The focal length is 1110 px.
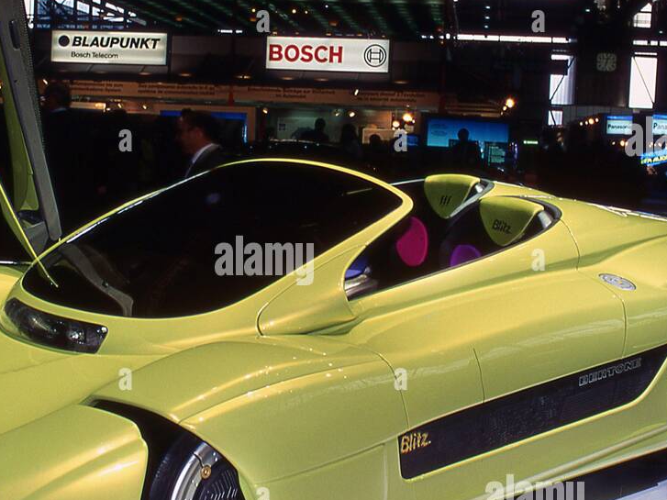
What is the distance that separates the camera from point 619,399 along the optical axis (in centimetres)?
385

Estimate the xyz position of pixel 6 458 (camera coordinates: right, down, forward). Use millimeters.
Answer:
(-800, 510, 2650)

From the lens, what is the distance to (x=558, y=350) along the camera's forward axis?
357 centimetres

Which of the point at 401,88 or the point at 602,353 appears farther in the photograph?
the point at 401,88

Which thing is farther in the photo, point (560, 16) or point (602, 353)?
point (560, 16)

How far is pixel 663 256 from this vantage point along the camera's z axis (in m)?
4.33

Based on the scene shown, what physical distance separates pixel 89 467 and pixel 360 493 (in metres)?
0.76

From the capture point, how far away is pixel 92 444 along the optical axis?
104 inches

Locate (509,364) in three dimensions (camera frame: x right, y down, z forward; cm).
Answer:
(54, 35, 340)

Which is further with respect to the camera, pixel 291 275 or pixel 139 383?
pixel 291 275

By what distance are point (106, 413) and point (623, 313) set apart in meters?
1.93

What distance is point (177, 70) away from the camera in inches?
939

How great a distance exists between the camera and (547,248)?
399 cm

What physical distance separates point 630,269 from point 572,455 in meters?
0.82

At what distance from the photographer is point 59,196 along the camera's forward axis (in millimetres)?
8492

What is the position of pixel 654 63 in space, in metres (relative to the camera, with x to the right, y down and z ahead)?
(12.42, -7.20, 44.23)

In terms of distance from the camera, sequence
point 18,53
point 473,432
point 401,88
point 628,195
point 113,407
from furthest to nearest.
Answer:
point 401,88, point 628,195, point 18,53, point 473,432, point 113,407

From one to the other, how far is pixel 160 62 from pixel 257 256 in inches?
709

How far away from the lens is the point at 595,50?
2426 centimetres

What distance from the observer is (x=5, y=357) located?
3.27 m

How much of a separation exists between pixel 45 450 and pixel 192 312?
740 millimetres

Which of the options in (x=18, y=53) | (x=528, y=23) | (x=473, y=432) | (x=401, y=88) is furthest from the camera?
(x=528, y=23)

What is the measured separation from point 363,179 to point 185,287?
768 millimetres
